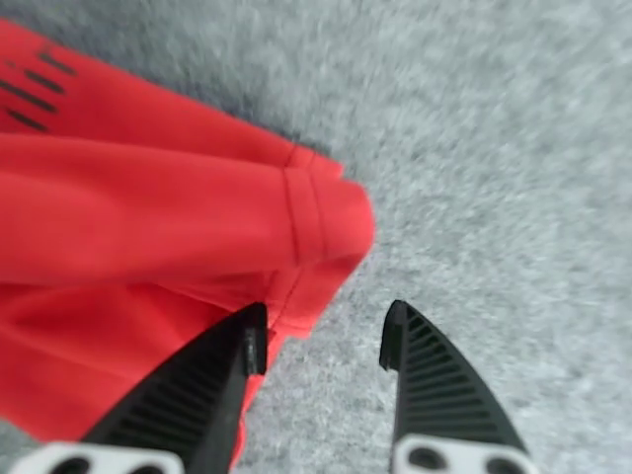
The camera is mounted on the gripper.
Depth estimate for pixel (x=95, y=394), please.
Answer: ~14.1 centimeters
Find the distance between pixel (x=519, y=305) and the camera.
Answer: ~16.1 centimeters
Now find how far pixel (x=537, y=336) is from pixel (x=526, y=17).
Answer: ~11.2 centimeters
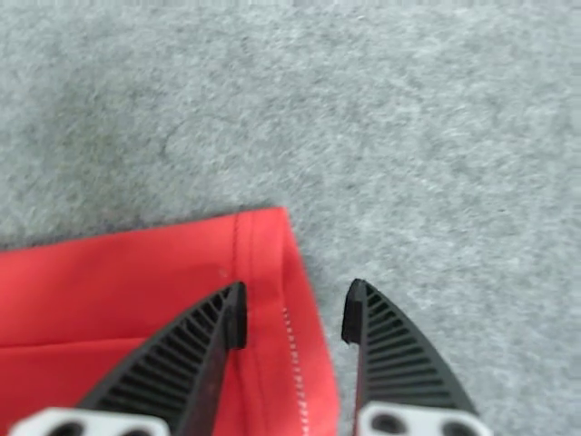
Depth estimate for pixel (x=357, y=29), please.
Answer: ~18.5 centimeters
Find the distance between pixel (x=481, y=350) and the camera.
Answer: ~14.1 centimeters
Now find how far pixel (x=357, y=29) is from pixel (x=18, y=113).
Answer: ~15.4 centimeters
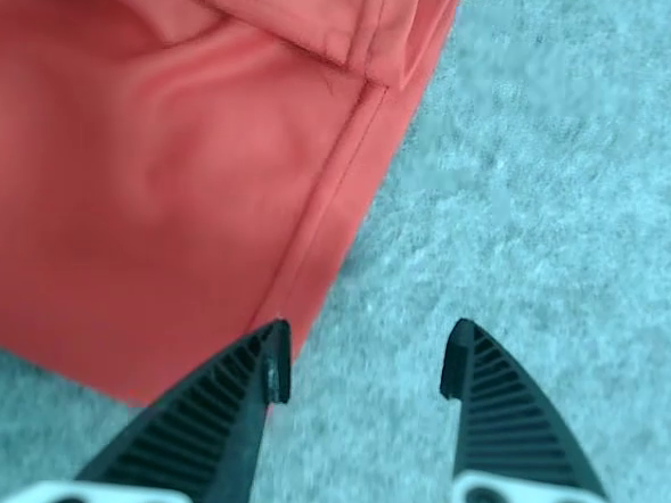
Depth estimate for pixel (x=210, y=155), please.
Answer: ~16.6 centimeters
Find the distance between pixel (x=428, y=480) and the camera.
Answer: ~16.6 centimeters
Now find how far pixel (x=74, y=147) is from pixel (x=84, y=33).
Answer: ~3.7 centimeters
